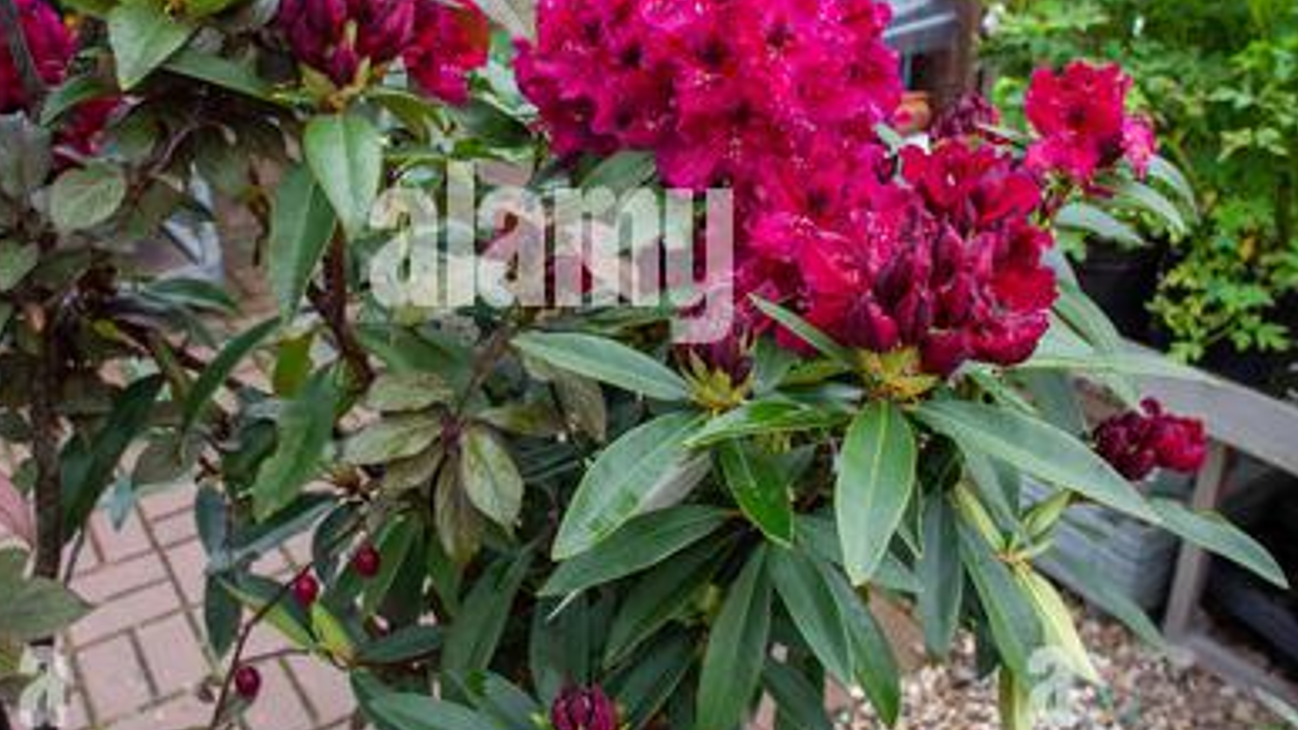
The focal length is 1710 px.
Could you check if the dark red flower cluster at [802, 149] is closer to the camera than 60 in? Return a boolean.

true

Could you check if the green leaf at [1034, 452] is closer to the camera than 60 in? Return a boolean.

true

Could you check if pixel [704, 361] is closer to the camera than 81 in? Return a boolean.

true

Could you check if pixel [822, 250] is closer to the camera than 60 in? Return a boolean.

true

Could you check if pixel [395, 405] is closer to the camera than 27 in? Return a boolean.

false

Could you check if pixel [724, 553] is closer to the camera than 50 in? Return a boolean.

true

